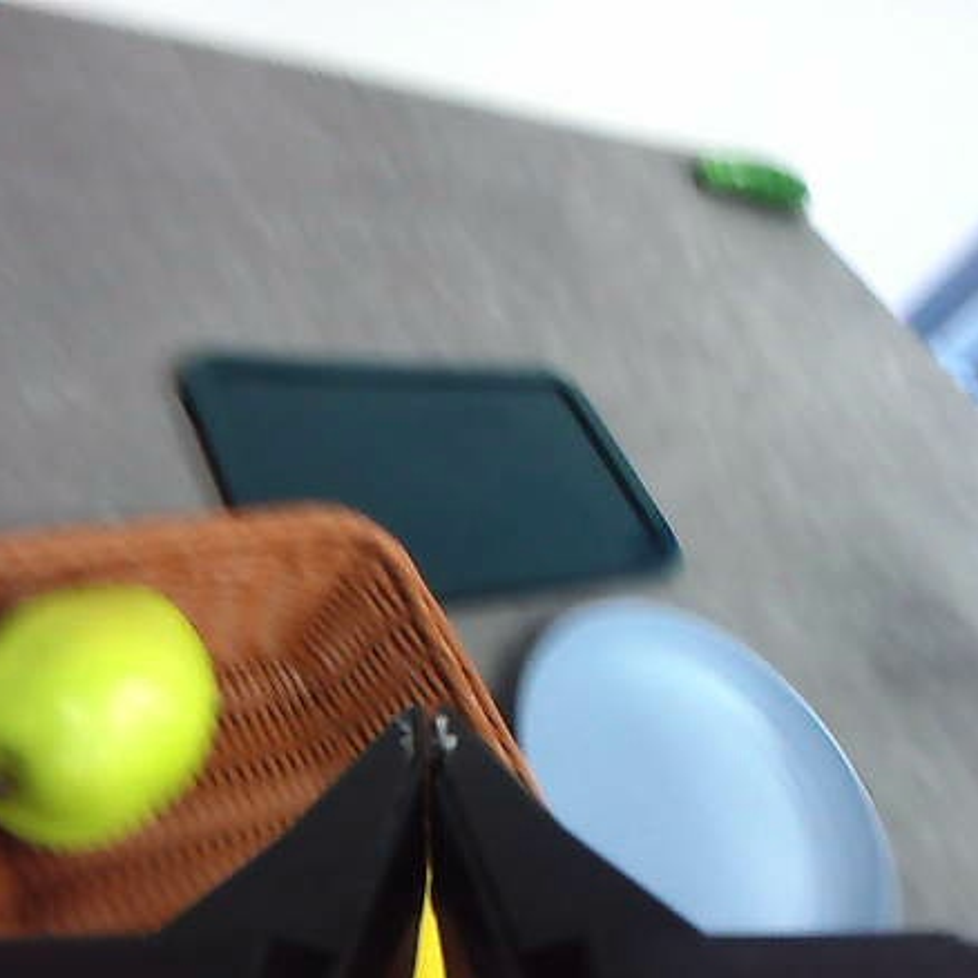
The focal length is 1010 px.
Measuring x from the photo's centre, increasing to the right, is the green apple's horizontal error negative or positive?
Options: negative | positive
negative

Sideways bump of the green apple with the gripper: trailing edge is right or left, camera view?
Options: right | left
right

